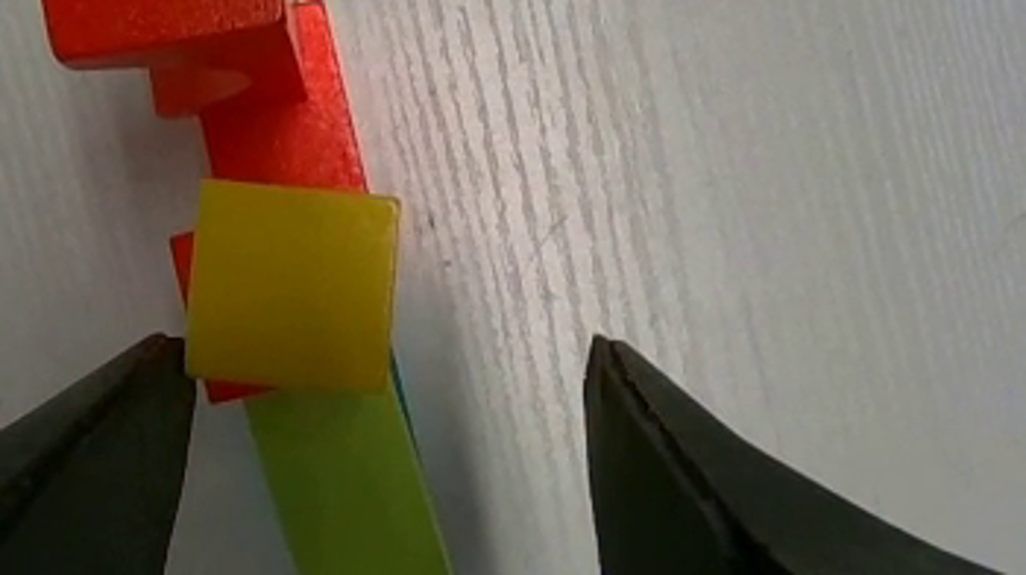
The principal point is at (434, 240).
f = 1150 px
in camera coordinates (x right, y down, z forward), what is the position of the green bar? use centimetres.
(-1.4, 4.3, 19.0)
